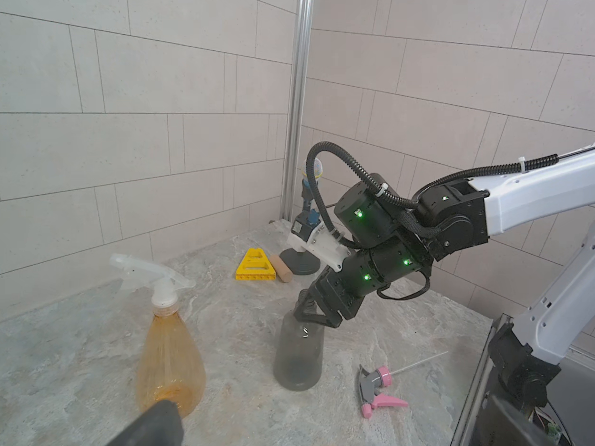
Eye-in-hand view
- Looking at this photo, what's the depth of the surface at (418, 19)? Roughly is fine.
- About 72 cm.
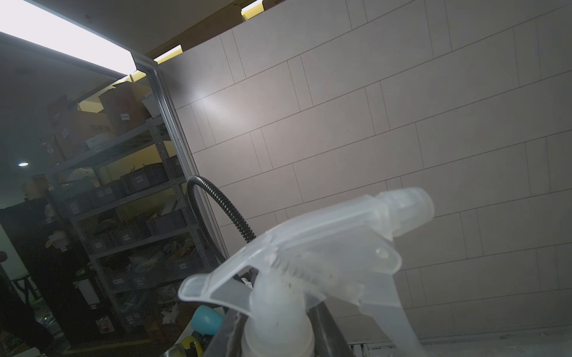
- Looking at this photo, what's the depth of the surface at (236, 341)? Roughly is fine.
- About 7 cm.
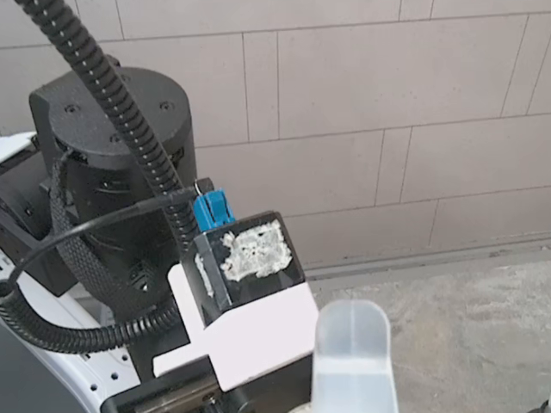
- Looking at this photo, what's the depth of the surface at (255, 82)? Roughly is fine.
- About 67 cm.
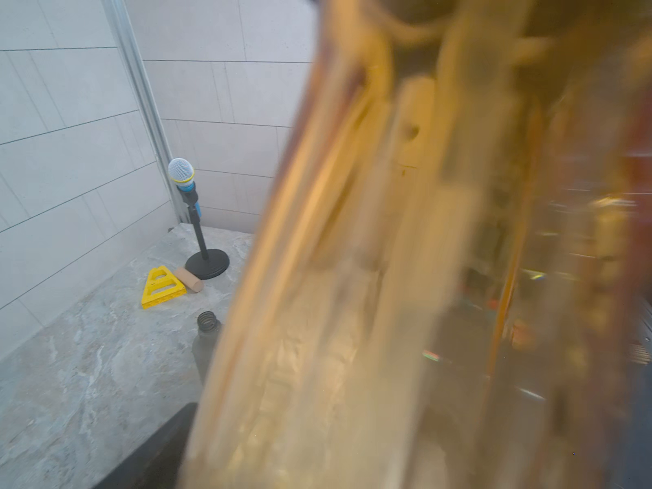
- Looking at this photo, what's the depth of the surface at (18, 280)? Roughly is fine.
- About 54 cm.
